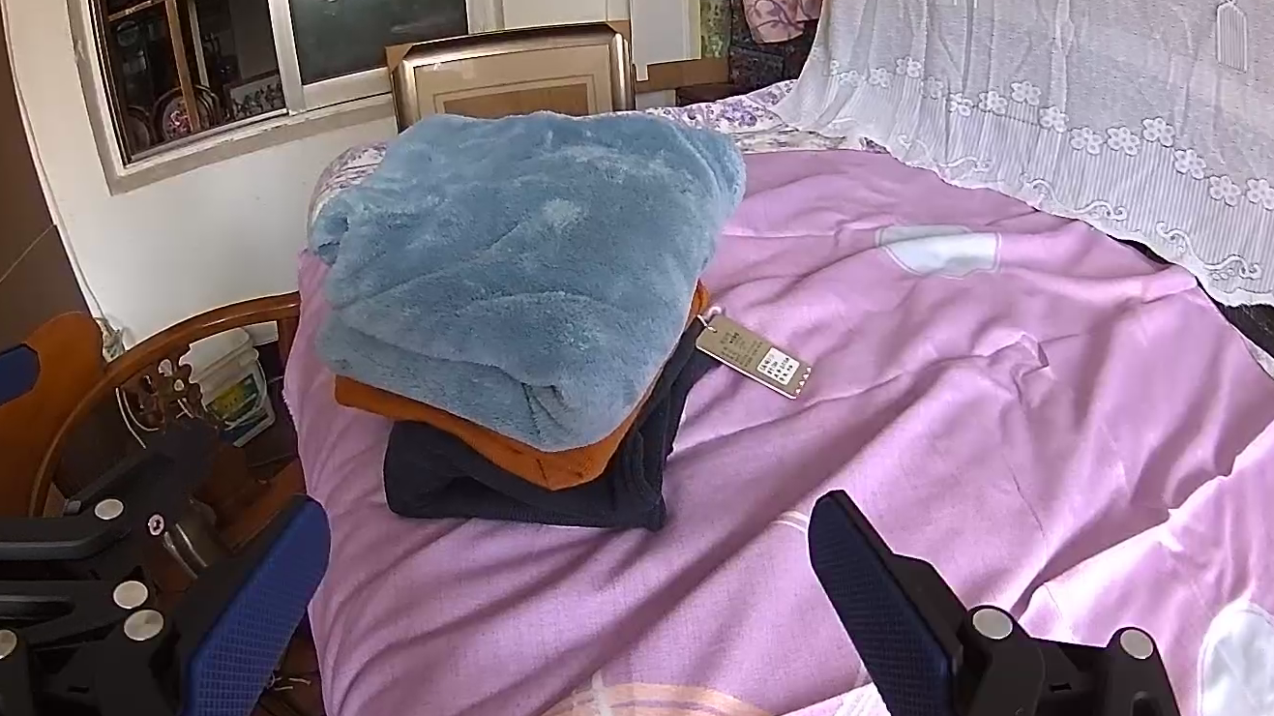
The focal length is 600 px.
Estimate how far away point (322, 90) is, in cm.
144.8
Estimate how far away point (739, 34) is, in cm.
153.9
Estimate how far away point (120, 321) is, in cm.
143.2
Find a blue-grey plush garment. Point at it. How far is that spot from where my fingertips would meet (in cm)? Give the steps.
Where the fingertips would meet: pixel (578, 494), depth ~ 12.9 cm
Blue-grey plush garment: pixel (518, 268), depth ~ 26.5 cm
Ahead = object depth - fingertip depth = 26.5 - 12.9 = 13.6 cm
Right of the fingertips ~ -2.6 cm
Down from the fingertips ~ -6.4 cm
Total distance = sqrt(ahead**2 + right**2 + down**2) = sqrt(13.6**2 + (-2.6)**2 + (-6.4)**2) = 15.3 cm
